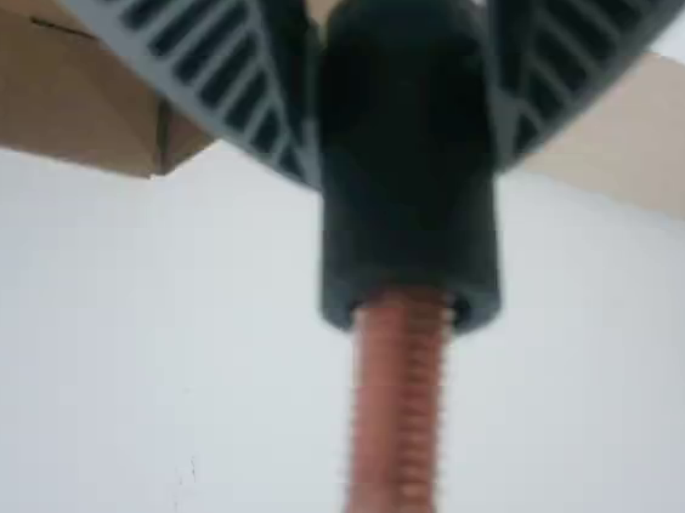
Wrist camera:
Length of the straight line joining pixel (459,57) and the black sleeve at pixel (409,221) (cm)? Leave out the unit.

2.9

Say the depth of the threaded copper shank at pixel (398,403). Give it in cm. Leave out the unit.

7.6

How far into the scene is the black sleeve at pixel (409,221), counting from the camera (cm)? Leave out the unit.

8.1

